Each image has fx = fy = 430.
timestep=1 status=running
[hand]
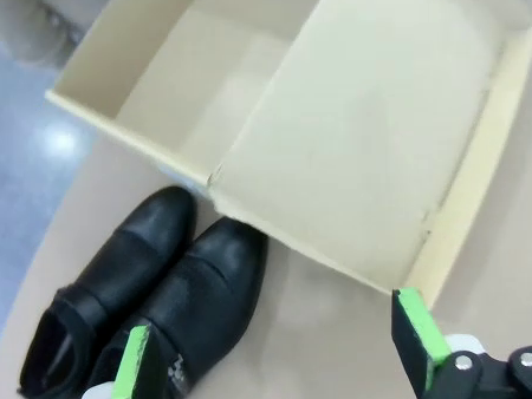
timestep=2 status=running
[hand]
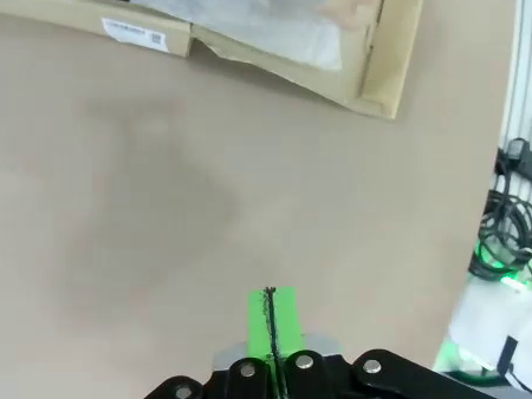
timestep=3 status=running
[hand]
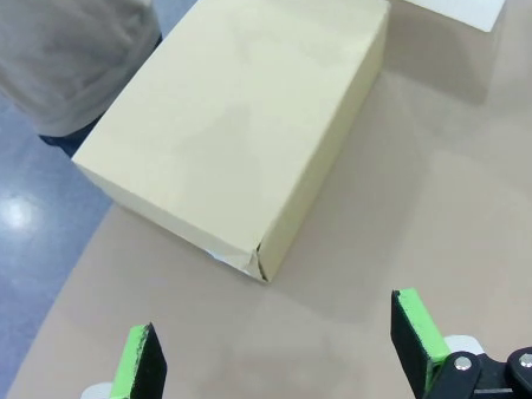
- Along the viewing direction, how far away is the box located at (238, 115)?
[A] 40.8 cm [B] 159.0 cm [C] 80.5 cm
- A
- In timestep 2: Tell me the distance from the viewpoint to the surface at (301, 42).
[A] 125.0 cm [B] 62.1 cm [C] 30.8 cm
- C
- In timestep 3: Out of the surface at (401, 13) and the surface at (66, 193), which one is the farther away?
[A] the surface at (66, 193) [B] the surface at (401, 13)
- A
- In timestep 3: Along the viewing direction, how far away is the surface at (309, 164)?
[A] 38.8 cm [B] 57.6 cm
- A
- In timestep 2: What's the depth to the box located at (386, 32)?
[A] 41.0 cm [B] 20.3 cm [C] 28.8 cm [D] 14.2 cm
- A
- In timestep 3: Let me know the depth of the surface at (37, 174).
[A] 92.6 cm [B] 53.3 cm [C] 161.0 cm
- C
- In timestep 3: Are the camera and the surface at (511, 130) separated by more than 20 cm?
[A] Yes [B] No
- A
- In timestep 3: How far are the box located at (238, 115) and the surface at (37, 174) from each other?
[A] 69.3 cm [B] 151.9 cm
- B
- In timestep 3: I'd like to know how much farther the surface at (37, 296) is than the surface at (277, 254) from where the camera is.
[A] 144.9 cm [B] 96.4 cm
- B
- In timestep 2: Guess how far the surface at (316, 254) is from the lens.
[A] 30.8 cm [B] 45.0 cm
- B
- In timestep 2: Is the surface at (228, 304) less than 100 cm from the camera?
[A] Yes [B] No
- A
